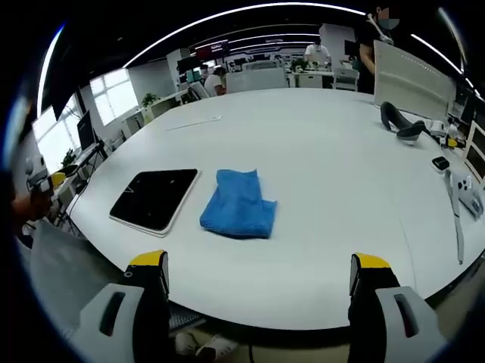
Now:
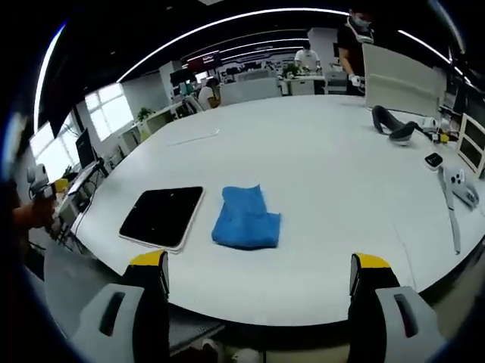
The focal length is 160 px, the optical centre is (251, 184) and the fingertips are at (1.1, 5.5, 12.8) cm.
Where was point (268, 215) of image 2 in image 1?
[263, 203]
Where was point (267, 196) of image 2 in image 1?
[265, 182]
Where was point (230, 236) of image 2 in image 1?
[221, 222]
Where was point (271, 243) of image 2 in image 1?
[263, 232]
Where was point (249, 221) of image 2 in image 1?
[242, 208]
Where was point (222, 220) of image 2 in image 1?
[213, 205]
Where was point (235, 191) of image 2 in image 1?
[230, 175]
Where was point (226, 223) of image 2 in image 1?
[218, 208]
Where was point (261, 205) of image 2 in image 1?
[257, 191]
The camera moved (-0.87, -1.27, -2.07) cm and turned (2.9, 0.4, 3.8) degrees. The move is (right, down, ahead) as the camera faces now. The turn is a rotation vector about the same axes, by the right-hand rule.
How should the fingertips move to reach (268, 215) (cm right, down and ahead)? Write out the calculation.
Match in image 1: (263, 203)
Lens distortion: small
With the camera's turn undone = (263, 203) rotated by (-2.9, -0.4, -3.8) degrees = (263, 210)
Disparity in x = 263 - 268 = -5 px, too small to triangulate
Depth by eye: about 25.3 cm
Right of the camera: about 2.8 cm
Down from the camera: about 5.1 cm
From the fingertips = (right, down, depth) - fingertips = (2.8, 5.1, 25.3) - (1.1, 5.5, 12.8) = (1.7, -0.4, 12.5) cm
Between the fingers? no
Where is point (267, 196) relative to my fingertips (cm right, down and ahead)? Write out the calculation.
Match in image 1: (265, 182)
Lens distortion: small
With the camera's turn undone = (265, 182) rotated by (-2.9, -0.4, -3.8) degrees = (264, 189)
Disparity in y = 189 - 196 = -7 px, too small to triangulate
Depth by eye: about 29.5 cm
Right of the camera: about 3.1 cm
Down from the camera: about 2.3 cm
From the fingertips = (right, down, depth) - fingertips = (3.1, 2.3, 29.5) - (1.1, 5.5, 12.8) = (2.0, -3.2, 16.7) cm
Between the fingers? no
